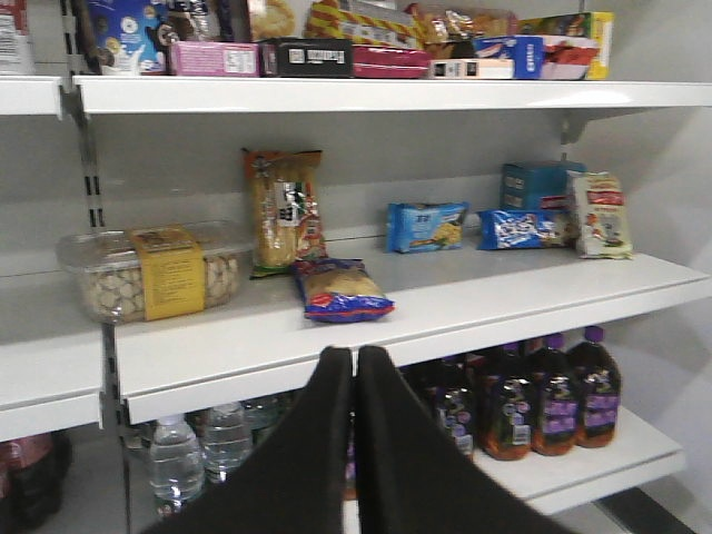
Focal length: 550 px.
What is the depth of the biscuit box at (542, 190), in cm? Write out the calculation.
Real size ≈ 9.3 cm
Edges: (542, 161), (542, 208)
Size in pixels = 208 − 161 = 47 px
Distance = focal length × real size / size in pixels = 550 × 9.3 / 47 = 108.8 cm
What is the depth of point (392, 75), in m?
0.65
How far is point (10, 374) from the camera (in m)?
0.56
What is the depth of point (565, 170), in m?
1.02
